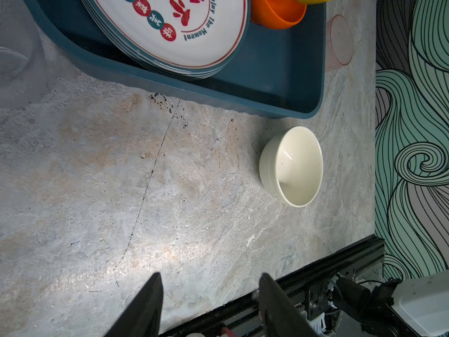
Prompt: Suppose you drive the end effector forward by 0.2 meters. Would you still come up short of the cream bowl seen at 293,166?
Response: Yes

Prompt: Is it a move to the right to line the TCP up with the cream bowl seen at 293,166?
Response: Yes

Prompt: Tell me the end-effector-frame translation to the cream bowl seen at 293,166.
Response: Right by 0.154 meters / down by 0.055 meters / forward by 0.247 meters

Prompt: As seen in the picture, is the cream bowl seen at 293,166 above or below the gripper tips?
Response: Above

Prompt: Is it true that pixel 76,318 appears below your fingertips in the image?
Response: Yes

